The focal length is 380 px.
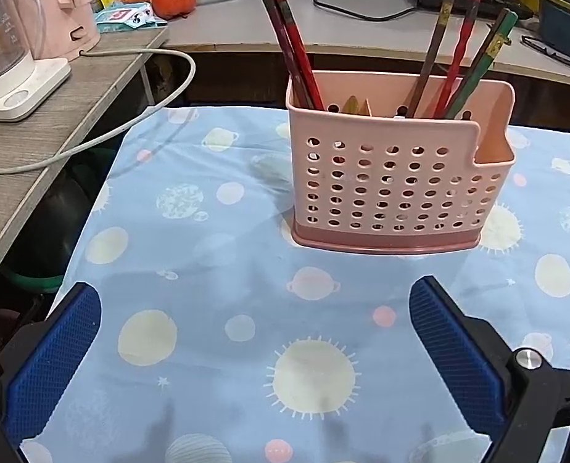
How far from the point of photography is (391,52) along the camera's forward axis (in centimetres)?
54.3

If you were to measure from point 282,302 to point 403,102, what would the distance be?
19.5 cm

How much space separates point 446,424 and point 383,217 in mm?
179

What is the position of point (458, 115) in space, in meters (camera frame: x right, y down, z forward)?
(0.153, -0.094, 0.294)

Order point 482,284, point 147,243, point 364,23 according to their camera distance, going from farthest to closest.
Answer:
1. point 364,23
2. point 147,243
3. point 482,284

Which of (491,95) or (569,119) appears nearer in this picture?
(491,95)

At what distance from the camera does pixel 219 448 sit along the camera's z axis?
0.24m

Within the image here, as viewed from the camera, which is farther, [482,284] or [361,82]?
[482,284]

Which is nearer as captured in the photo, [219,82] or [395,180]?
[395,180]

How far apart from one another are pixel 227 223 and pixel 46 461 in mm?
285

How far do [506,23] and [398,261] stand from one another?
22.2 centimetres

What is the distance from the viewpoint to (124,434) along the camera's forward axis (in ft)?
0.80

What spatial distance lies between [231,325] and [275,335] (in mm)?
37

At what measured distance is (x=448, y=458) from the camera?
22.7 cm

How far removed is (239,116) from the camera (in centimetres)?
47.8

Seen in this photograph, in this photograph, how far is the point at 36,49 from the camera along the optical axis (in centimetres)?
45.6

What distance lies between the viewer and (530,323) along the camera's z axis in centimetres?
28.5

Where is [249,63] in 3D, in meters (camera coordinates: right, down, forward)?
(-0.068, -0.334, 0.705)

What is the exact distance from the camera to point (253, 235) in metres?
0.36

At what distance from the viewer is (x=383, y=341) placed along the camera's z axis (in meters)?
0.29

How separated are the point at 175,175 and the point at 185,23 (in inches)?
15.62

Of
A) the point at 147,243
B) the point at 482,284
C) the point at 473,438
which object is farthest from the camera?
the point at 147,243

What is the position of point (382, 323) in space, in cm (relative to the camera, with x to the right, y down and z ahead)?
(8.0, 7.8, 30.2)
